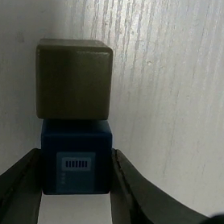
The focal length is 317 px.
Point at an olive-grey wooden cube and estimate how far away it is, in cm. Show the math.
Location: (74, 77)
Edges: (36, 78), (110, 80)
Size in pixels = sqrt((110 - 36)^2 + (80 - 78)^2) = 74 px
True size ≈ 2.9 cm
Depth = focal length * true size / size in pixels = 317 * 2.9 / 74 = 12.4 cm
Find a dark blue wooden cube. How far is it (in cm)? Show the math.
Location: (77, 150)
Edges: (43, 157), (110, 157)
Size in pixels = 110 - 43 = 67 px
True size ≈ 2.8 cm
Depth = focal length * true size / size in pixels = 317 * 2.8 / 67 = 13.2 cm
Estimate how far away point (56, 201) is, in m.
0.173
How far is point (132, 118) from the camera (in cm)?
16.0
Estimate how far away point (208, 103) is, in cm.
16.1
